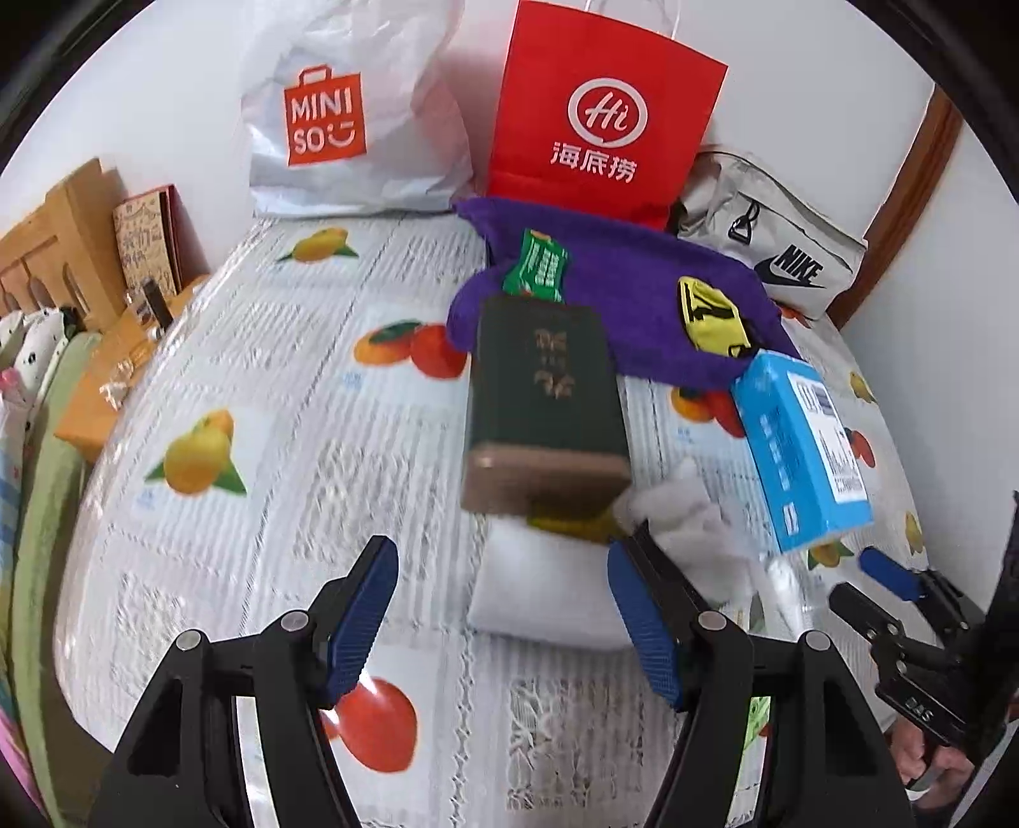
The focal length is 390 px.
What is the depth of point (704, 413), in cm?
29.3
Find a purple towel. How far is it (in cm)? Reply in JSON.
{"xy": [637, 299], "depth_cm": 35.1}
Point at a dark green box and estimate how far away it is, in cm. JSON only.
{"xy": [541, 395], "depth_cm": 19.0}
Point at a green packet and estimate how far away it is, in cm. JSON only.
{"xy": [535, 271], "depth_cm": 32.4}
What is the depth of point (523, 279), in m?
0.311
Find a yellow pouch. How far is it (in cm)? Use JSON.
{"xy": [709, 314], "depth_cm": 32.9}
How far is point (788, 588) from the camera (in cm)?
21.9
